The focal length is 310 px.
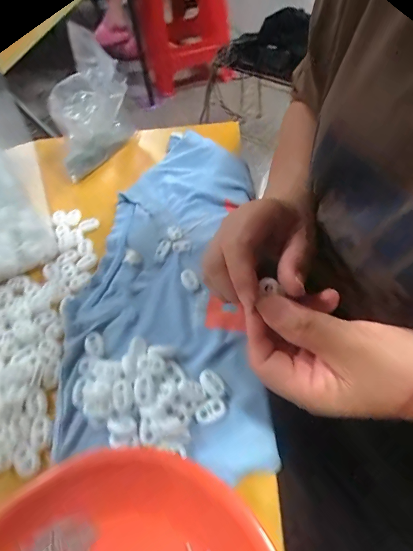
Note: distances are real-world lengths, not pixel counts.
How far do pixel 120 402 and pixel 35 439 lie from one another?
2.63 inches

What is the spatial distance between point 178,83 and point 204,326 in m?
2.013

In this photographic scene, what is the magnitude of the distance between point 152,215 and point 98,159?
0.142 metres

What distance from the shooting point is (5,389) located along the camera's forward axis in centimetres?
24.3

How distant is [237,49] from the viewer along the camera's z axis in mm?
1019

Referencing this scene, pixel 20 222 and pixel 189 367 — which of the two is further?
pixel 20 222

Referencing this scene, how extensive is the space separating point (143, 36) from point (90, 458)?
1.839 meters

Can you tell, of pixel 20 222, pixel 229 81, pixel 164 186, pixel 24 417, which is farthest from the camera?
pixel 229 81

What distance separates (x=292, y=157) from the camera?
13.04 inches

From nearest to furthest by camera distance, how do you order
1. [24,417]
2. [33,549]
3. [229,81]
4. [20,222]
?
[33,549] → [24,417] → [20,222] → [229,81]

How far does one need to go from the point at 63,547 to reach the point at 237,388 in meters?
0.141

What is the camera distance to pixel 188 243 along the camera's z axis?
0.314 m

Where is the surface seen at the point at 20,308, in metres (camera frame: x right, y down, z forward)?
(-0.168, 0.030, 0.281)

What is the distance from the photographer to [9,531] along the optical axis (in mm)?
178

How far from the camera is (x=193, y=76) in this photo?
2044 millimetres

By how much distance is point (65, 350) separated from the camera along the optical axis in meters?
0.261

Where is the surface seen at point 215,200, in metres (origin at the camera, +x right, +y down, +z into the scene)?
(0.010, -0.083, 0.346)

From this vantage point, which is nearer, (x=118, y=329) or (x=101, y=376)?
(x=101, y=376)

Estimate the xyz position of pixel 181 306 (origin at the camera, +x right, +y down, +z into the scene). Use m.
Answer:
(-0.022, 0.028, 0.279)

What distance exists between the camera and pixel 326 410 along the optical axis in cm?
17.6

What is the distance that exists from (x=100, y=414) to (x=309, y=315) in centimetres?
16.1

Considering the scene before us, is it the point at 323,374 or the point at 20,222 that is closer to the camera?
the point at 323,374

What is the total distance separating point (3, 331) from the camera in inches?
10.80
